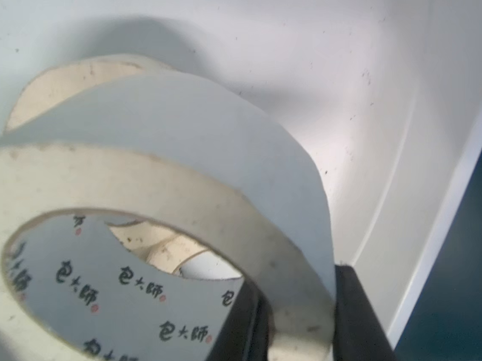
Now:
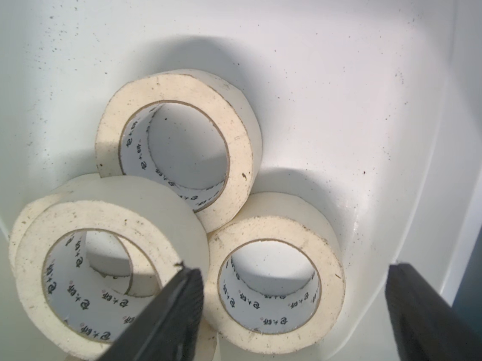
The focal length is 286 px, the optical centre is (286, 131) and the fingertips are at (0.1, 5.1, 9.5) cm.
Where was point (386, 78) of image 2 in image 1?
[353, 77]
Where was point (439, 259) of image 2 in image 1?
[405, 264]
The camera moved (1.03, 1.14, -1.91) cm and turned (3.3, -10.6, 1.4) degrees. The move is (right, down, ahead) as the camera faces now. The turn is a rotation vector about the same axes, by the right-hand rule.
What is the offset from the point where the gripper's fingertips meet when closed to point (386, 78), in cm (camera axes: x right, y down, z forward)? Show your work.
In image 1: (353, 77)
Lens distortion: small
Corrected for the turn = (353, 77) rotated by (-3.3, 10.6, -1.4) degrees = (410, 89)
Disparity in x = 410 - 386 = 24 px
Pixels from centre = 410 - 286 = 124 px
Depth = (focal length * move right - pixels from centre * move ahead) / disparity = (286 * 1.03 - 124 * (-1.91)) / 24 = (294.58 - (-236.84)) / 24 = 531.42 / 24 = 22.1 cm
Right of the camera: about 7.8 cm
Down from the camera: about -3.8 cm
From the fingertips = (right, down, depth) - fingertips = (7.8, -3.8, 22.1) - (0.1, 5.1, 9.5) = (7.7, -8.9, 12.6) cm
Between the fingers? no
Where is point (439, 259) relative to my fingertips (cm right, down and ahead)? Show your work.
In image 1: (405, 264)
Lens distortion: small
Corrected for the turn = (405, 264) rotated by (-3.3, 10.6, -1.4) degrees = (482, 296)
Disparity in x = 482 - 439 = 43 px
Pixels from centre = 482 - 286 = 196 px
Depth = (focal length * move right - pixels from centre * move ahead) / disparity = (286 * 1.03 - 196 * (-1.91)) / 43 = (294.58 - (-374.36)) / 43 = 668.94 / 43 = 15.6 cm
Right of the camera: about 8.4 cm
Down from the camera: about 6.6 cm
From the fingertips = (right, down, depth) - fingertips = (8.4, 6.6, 15.6) - (0.1, 5.1, 9.5) = (8.3, 1.5, 6.1) cm
Between the fingers? no
